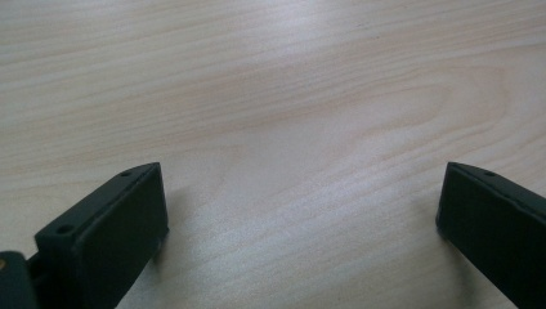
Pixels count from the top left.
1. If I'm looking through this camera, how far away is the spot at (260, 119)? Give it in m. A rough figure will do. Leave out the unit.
0.13
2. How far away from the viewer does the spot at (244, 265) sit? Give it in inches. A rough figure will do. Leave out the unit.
4
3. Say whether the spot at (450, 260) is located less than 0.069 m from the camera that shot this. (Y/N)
N
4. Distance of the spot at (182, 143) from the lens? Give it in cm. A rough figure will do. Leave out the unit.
12
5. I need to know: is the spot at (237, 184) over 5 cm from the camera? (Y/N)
Y
